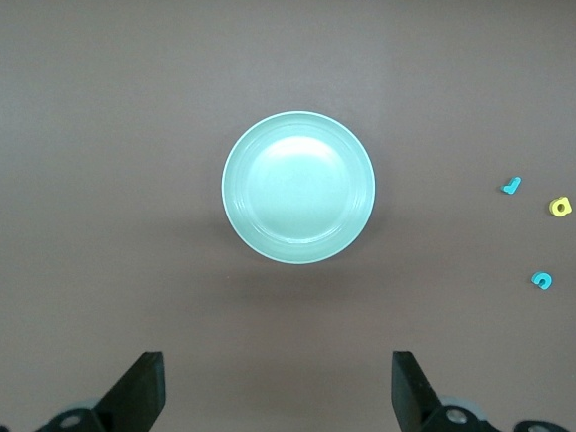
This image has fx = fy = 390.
> I need to line up with the green plate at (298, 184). How far sideways, in millimeters? A rough figure will do. Return JSON. Use signs: + is right.
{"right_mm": 4}
> How far forward must the end effector still travel before its fingertips draw level with the green plate, in millimeters? A rough figure will do. Return JSON.
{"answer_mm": 358}
> Gripper frame: the green plate's up/down offset from the tool axis, in millimeters? A rough figure will do. Return JSON. Positive means up.
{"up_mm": 71}
